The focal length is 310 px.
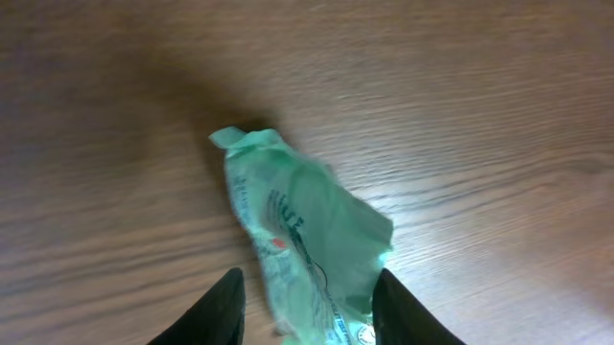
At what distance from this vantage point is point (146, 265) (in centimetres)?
13.0

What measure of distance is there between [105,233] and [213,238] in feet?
0.135

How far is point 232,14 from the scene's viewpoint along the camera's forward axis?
0.363 feet

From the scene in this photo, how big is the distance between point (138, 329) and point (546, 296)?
0.295 m

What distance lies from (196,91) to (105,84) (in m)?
0.029

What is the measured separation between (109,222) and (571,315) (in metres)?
0.367

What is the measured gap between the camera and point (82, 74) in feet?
0.332

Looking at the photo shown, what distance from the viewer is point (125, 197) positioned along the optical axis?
0.118 meters

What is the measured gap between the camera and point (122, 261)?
126 mm

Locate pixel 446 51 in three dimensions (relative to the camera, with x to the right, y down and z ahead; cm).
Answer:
(6.7, -5.7, 14.5)

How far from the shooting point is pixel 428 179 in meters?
0.167

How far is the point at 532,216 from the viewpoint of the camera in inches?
8.27

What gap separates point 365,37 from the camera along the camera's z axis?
0.426 ft

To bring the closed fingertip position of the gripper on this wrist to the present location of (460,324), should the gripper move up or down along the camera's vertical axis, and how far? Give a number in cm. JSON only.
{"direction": "down", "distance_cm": 7.5}

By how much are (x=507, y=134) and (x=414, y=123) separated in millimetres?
66

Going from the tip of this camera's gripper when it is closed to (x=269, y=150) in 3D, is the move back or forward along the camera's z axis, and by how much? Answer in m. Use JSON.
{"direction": "forward", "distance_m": 0.021}

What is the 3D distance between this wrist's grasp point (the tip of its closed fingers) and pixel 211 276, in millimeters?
64

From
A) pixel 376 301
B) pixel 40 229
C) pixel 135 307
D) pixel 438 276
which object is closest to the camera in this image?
pixel 376 301

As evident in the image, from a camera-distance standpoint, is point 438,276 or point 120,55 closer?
point 120,55

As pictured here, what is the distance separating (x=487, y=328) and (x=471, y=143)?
6.28 inches

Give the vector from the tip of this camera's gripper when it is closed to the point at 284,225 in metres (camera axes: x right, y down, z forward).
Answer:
(-0.006, -0.017, 0.008)

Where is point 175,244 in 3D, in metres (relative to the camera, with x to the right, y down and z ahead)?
(-0.055, 0.031, 0.131)

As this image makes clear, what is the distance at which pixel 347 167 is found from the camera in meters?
0.147

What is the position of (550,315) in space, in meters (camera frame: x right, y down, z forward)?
(0.210, 0.123, 0.263)

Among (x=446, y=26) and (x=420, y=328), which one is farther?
(x=446, y=26)

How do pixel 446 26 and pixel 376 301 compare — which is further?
pixel 446 26

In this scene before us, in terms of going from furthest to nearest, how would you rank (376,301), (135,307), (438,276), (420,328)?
1. (438,276)
2. (135,307)
3. (376,301)
4. (420,328)
